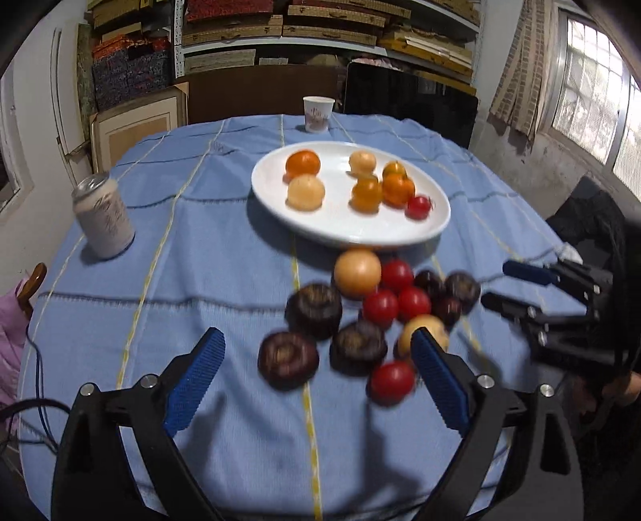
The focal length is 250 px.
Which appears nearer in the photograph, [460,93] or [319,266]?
[319,266]

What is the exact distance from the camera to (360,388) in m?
0.159

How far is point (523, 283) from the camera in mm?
238

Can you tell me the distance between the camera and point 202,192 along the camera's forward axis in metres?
0.311

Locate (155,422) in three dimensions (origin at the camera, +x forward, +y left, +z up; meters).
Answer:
(0.049, 0.047, -0.046)

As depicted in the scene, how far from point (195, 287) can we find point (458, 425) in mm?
210

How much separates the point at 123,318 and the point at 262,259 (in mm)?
151

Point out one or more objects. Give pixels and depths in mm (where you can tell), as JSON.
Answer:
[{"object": "paper cup", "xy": [317, 113], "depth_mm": 477}, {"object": "white plate", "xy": [433, 224]}, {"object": "drink can", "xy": [103, 218]}, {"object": "orange fruit", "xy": [357, 274], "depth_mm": 203}]

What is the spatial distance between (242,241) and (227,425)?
0.590ft

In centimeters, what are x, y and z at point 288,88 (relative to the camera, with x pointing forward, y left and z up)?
(107.8, 15.5, 94.9)

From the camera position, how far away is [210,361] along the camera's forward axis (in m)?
0.099

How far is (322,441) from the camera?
0.131 m

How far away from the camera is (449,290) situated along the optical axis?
0.680 ft

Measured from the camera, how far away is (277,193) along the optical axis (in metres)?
0.297

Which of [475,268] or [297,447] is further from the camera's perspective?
[475,268]

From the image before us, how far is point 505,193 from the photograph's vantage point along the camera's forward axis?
39.9 cm

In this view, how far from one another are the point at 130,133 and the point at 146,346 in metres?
1.390

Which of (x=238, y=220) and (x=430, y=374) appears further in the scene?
(x=238, y=220)
